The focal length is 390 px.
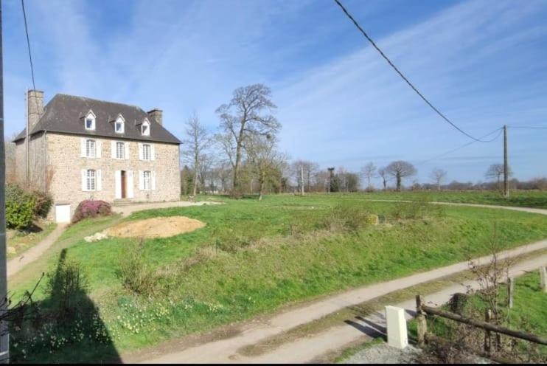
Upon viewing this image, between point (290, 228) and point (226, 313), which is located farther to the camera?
point (290, 228)

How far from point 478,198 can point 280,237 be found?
102ft

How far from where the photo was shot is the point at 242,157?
45.6 meters

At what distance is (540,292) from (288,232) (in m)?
8.39

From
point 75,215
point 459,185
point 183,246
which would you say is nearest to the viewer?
point 183,246

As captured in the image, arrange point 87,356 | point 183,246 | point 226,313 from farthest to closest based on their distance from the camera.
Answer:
point 183,246 → point 226,313 → point 87,356

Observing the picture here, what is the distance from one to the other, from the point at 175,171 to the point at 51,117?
1105 centimetres

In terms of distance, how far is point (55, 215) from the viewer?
93.5 ft

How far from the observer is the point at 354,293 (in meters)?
10.8

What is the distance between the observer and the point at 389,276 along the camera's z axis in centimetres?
1262

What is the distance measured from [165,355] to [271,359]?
1.79 m

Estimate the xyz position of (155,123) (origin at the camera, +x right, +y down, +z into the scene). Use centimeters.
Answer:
(-1113, -558, 3706)

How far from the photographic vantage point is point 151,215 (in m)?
23.2

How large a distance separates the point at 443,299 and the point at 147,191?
28829 mm

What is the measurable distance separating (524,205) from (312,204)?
17.4m

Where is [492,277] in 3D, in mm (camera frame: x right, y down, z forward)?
(4973, 2148, 8930)

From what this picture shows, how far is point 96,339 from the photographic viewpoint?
23.3 ft

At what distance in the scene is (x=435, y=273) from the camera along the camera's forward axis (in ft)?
43.3

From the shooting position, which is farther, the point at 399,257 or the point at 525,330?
the point at 399,257

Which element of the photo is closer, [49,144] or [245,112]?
[49,144]

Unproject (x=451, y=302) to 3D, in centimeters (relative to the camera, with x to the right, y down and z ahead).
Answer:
(407, 274, 900)

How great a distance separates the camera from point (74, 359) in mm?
6258

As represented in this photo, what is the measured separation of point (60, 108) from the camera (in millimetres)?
30953
